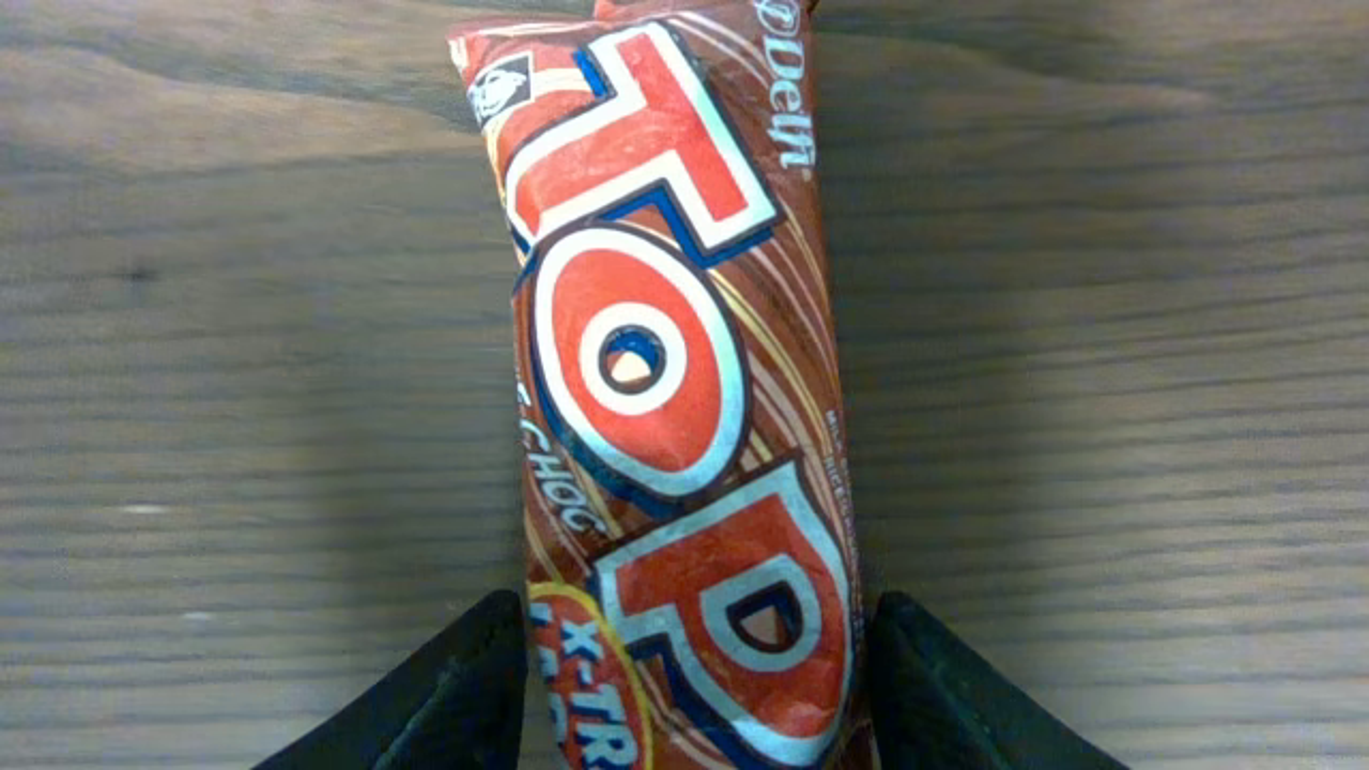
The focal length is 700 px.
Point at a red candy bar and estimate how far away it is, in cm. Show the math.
Position in the image: (644, 105)
Opposite edges: (520, 403), (837, 374)
Apparent span = √((837 − 520)² + (403 − 374)²) = 318 px
True span ≈ 3.6 cm
Depth = focal length × true span / apparent span = 700 × 3.6 / 318 = 7.9 cm
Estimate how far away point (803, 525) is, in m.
0.075
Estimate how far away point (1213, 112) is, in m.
0.101
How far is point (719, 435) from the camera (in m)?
0.075
